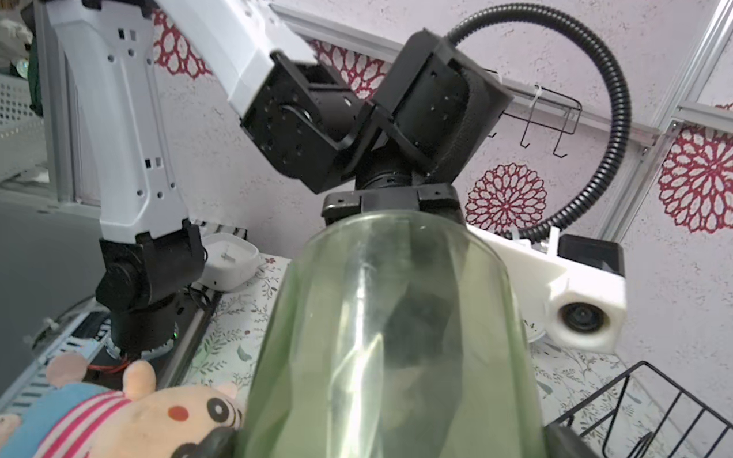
- Between the point at (41, 379) and the point at (235, 424), which is nearer the lens?
- Should be the point at (235, 424).
- Report the depth value at the point at (582, 337).
- Depth: 17.6 centimetres.
- What's the range from the camera to the point at (265, 273)?
- The point at (265, 273) sits about 65.4 centimetres away.
- I'd like the distance from the camera to the point at (596, 279).
- Somewhere near 16.7 centimetres.
